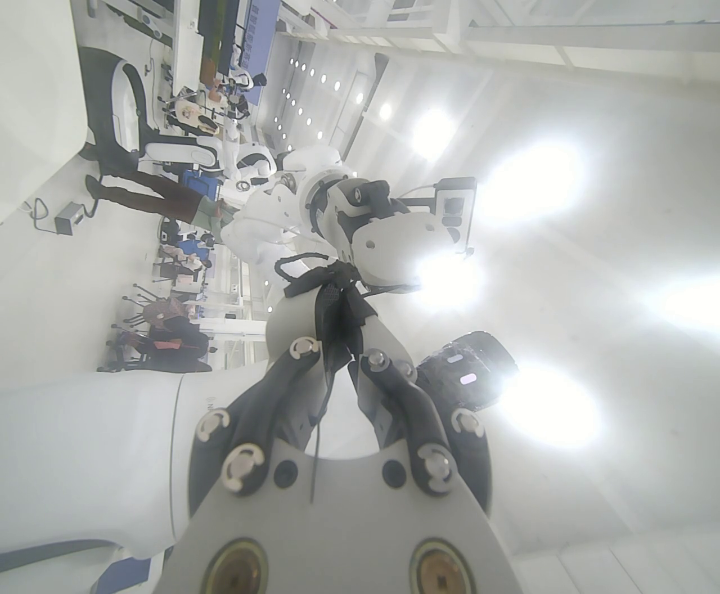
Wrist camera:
[request] Tell me: the surface at (492, 252) or the surface at (635, 408), which is nearer the camera?
[reply] surface at (635, 408)
[request] How far does the surface at (635, 183) lie from the point of view of this shot? Report lengths in feet. Leave out the unit.
[reply] 11.4
[request] Which object, the surface at (149, 356) or the surface at (536, 283), has more distance to the camera?
[reply] surface at (536, 283)
